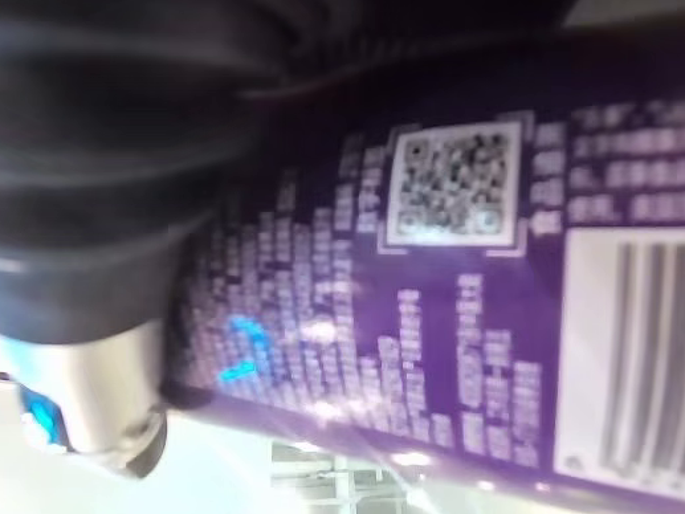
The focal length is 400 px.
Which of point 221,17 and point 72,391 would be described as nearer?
point 221,17

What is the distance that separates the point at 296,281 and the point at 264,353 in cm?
1.5

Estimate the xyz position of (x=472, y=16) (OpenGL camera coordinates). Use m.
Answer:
(0.020, 0.037, -0.064)

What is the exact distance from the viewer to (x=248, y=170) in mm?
68

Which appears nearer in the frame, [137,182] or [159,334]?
[137,182]

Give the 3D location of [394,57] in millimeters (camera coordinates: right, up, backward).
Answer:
(8, 32, -66)

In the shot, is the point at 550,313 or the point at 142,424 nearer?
the point at 550,313

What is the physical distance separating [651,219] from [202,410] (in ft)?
0.264

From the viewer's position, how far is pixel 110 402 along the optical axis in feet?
0.238

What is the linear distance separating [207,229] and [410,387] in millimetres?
43

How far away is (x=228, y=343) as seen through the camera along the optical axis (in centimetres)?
7.3

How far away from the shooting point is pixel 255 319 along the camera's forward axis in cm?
6.9

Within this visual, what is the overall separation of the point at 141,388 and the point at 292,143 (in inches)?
2.16

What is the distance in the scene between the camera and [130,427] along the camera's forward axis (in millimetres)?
78

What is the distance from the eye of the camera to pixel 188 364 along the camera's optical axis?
0.079m

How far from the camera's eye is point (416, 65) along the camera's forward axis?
0.063 meters

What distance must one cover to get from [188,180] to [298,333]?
0.029 metres

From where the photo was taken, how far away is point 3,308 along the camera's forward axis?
0.193 feet

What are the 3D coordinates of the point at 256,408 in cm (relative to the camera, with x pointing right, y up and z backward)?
(-1.6, -2.9, -7.4)

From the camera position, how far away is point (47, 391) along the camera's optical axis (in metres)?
0.070
